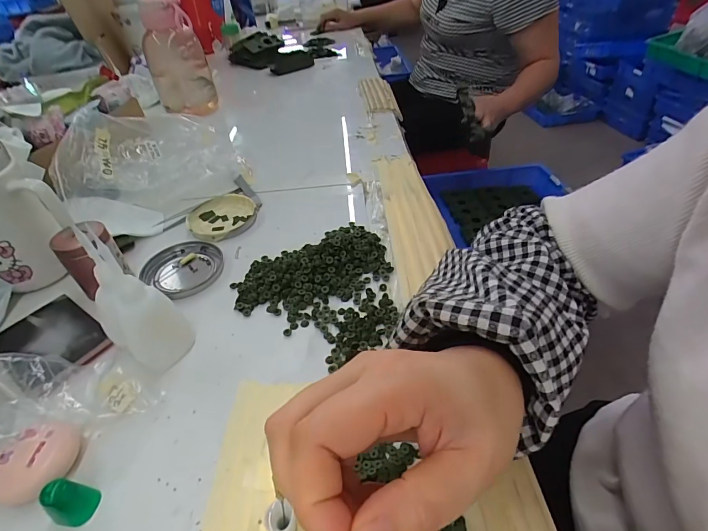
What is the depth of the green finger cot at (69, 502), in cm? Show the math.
Opposite edges: (39, 494), (95, 512)
Real size ≈ 3.4 cm
Apparent size = √((95 - 39)² + (512 - 494)²) = 59 px
Focal length ≈ 380 px
Depth = focal length × real size / apparent size = 380 × 3.4 / 59 = 21.9 cm
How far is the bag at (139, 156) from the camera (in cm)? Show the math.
Opposite edges: (61, 140), (249, 173)
Real size ≈ 24.6 cm
Apparent size = √((249 - 61)² + (173 - 140)²) = 191 px
Depth = focal length × real size / apparent size = 380 × 24.6 / 191 = 48.9 cm
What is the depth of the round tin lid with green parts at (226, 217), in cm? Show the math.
Opposite edges: (190, 231), (254, 202)
Real size ≈ 8.5 cm
Apparent size = √((254 - 190)² + (231 - 202)²) = 70 px
Depth = focal length × real size / apparent size = 380 × 8.5 / 70 = 46.1 cm
